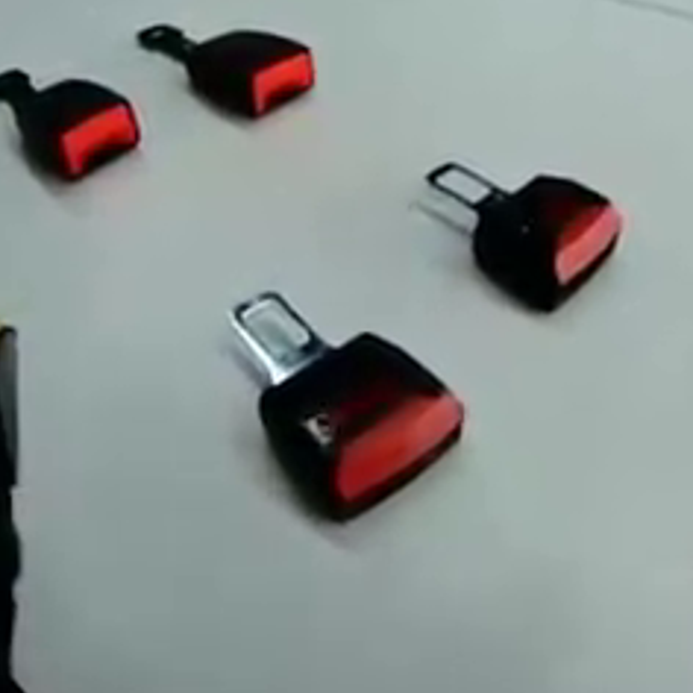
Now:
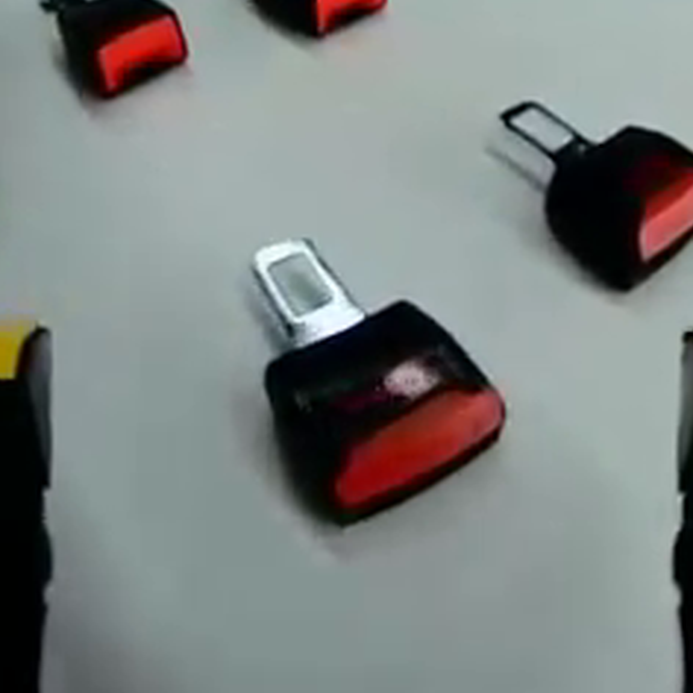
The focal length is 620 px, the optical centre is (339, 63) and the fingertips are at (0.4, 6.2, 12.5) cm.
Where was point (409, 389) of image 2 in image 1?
[385, 399]
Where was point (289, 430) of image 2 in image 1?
[284, 447]
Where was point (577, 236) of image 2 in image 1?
[502, 270]
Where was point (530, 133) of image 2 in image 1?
[453, 189]
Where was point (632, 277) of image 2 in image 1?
[555, 300]
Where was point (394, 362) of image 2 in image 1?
[369, 380]
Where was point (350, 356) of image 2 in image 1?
[329, 380]
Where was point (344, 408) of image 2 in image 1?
[331, 420]
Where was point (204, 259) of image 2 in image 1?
[179, 318]
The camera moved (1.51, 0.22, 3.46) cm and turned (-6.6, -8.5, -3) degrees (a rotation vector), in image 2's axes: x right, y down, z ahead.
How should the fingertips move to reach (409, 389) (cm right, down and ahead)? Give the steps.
Same point in image 1: (385, 399)
Lens distortion: too large to triangulate
Depth ≈ 13.2 cm
Right of the camera ≈ 1.7 cm
Down from the camera ≈ 7.7 cm
From the fingertips = (right, down, depth) - fingertips = (1.7, 7.7, 13.2) - (0.4, 6.2, 12.5) = (1.3, 1.5, 0.7) cm
Would closing now pinch that exact spot? maybe
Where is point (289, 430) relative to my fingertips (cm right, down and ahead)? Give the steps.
Same point in image 1: (284, 447)
Lens distortion: too large to triangulate
Depth ≈ 13.2 cm
Right of the camera ≈ -1.2 cm
Down from the camera ≈ 9.0 cm
From the fingertips = (right, down, depth) - fingertips = (-1.2, 9.0, 13.2) - (0.4, 6.2, 12.5) = (-1.6, 2.8, 0.7) cm
Would closing now pinch that exact spot? no
